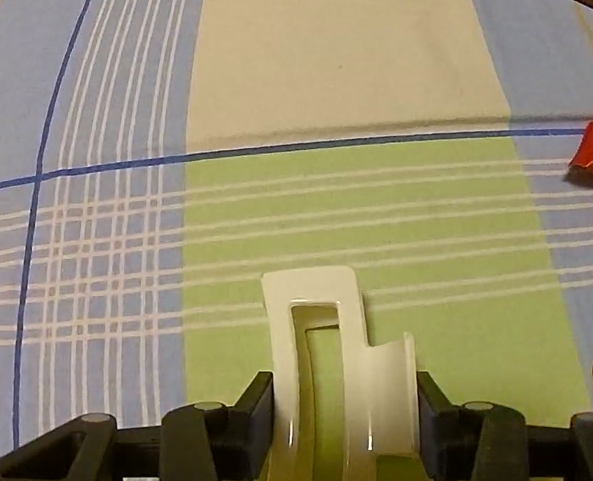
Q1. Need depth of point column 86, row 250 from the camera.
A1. 19.8 cm

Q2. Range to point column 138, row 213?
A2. 20.3 cm

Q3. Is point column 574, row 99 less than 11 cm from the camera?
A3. No

